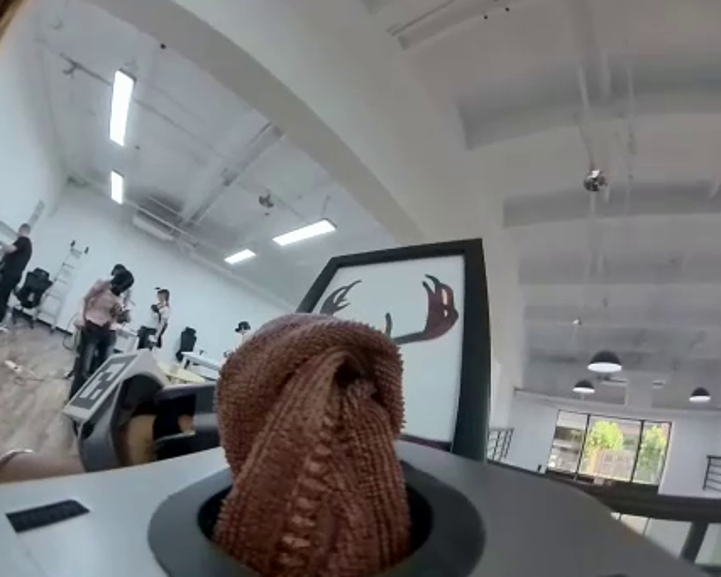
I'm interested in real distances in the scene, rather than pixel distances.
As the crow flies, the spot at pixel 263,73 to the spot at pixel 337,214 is 10.0 feet.
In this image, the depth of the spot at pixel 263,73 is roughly 2.9 feet.
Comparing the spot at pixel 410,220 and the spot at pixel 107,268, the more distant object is the spot at pixel 107,268.
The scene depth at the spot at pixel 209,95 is 7.1 feet.
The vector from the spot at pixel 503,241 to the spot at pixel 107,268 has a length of 25.7 feet.
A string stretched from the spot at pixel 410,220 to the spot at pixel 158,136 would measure 11.8 feet.
